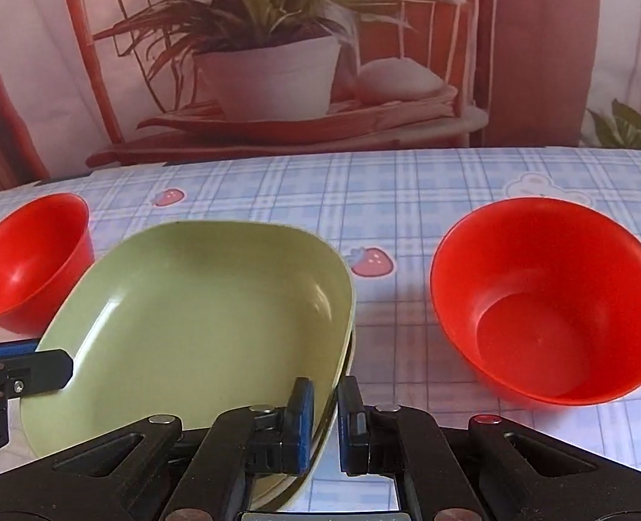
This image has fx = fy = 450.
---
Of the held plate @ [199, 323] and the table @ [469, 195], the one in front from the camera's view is the held plate.
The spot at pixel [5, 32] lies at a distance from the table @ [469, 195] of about 51 cm.
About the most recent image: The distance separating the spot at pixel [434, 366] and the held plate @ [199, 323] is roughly 12 cm.
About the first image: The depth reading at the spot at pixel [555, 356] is 21 cm.
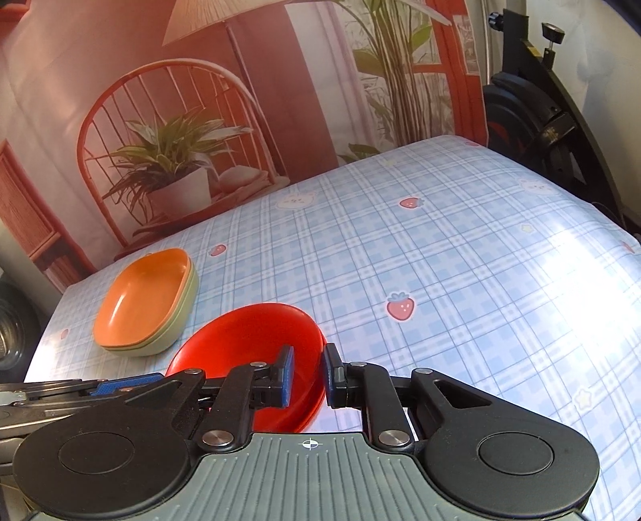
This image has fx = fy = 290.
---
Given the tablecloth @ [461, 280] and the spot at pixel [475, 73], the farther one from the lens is the spot at pixel [475, 73].
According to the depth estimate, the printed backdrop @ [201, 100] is 47 cm from the camera.
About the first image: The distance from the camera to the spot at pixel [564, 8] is 34 cm.
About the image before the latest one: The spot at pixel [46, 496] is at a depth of 5 cm.
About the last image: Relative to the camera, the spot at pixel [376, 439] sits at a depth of 6 cm.
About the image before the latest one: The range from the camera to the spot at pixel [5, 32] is 38 cm.
